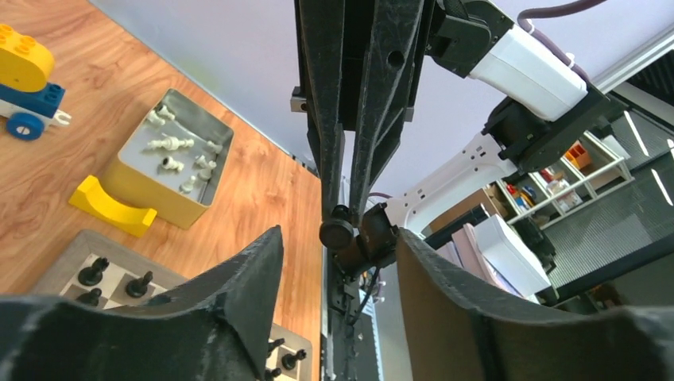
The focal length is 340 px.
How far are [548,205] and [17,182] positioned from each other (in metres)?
4.789

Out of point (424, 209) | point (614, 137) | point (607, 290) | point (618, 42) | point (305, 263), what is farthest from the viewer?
point (614, 137)

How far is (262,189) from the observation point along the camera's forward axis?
60.5 centimetres

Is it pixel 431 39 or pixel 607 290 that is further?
pixel 607 290

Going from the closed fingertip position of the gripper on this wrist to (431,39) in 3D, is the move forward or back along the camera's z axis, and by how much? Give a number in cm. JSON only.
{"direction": "forward", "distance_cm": 11.4}

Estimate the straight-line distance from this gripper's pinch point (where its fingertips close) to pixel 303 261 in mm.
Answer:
434

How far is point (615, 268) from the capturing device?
369.9 cm

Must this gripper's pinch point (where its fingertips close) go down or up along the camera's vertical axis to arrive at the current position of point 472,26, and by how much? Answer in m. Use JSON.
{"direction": "up", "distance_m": 0.146}

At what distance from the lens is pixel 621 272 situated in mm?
3662

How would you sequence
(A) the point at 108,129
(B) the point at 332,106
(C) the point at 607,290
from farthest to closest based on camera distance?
(C) the point at 607,290, (A) the point at 108,129, (B) the point at 332,106

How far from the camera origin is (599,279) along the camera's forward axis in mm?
3747

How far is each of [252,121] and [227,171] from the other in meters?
0.268

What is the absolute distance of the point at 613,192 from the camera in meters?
4.027

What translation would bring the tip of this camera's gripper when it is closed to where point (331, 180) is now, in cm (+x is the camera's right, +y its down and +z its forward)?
(-0.4, -2.4, 1.8)

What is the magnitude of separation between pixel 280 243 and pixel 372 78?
0.088 m

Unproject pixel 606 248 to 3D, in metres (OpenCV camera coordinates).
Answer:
(2.988, 0.619, 3.862)

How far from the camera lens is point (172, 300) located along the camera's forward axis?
0.238 feet

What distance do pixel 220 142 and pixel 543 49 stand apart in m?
0.459

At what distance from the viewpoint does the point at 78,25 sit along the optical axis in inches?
19.83

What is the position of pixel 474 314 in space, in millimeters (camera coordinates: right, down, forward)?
(26, 24, 67)

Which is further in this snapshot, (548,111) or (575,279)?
(575,279)

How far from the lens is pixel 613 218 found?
392.1 centimetres

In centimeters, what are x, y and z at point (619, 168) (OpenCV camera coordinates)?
(327.1, -29.7, 402.0)

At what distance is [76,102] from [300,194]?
1.245 feet

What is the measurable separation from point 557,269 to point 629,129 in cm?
190.4

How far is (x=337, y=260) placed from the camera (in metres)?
0.618
